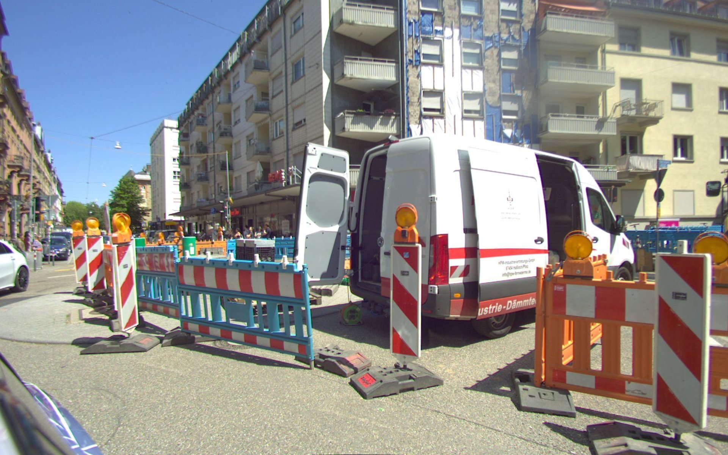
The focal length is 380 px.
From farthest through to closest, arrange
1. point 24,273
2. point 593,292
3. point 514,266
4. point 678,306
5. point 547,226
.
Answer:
point 24,273 → point 678,306 → point 593,292 → point 547,226 → point 514,266

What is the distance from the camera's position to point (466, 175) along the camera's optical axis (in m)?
4.07

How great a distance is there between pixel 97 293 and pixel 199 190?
1446 inches

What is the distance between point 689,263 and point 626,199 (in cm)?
728

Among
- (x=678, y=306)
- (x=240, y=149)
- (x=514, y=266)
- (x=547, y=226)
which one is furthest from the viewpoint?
(x=240, y=149)

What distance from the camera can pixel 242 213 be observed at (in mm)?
31656

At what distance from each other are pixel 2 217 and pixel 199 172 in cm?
1726

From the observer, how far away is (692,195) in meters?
23.4

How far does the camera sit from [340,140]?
513 centimetres

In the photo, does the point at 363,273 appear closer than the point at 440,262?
No

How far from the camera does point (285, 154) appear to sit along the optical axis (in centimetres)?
2409

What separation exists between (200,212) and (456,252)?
143 feet

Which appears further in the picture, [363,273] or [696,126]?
[696,126]

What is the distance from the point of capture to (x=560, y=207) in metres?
4.86

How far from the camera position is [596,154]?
6.13 meters

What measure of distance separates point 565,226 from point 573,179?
0.84 m

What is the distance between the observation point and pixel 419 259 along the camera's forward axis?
360 centimetres

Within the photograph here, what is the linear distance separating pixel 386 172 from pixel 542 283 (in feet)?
8.38

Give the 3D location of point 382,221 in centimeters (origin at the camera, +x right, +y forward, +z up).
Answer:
(37, 570, 7)

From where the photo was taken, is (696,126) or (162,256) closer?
(162,256)

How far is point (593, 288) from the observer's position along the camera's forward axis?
5856 mm

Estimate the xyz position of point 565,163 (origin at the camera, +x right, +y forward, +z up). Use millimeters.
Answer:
(2806, 5119, 820)

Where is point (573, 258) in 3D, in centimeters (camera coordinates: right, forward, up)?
(281, 494, -41)
